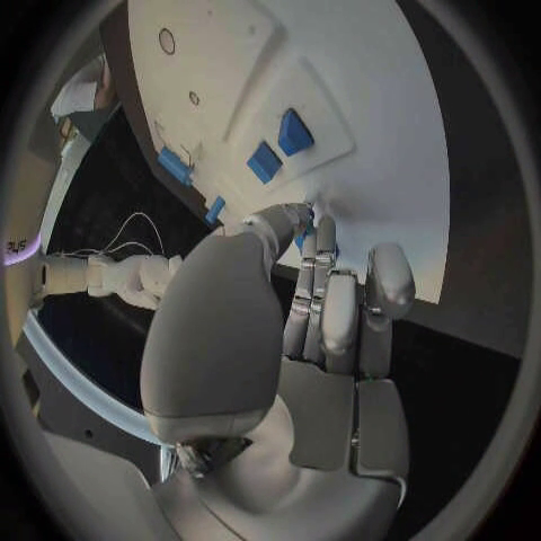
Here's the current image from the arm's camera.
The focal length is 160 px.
Input: Who's farther from the camera here, point (184, 178) or point (304, 160)?
Output: point (184, 178)
Input: Give the depth of point (351, 223) relative to the camera. [inches] Leave out the unit.
Output: 5.0
Input: Judging by depth only, is point (274, 106) nearer to the viewer than point (340, 215)? (Y/N)
Output: Y
Input: Give the 3D distance separating point (386, 158) and point (184, 178). [inches] Leave out the unit.
Output: 10.8
Input: What is the depth value of point (386, 158)? [inches] Leave out the unit.
Output: 2.6
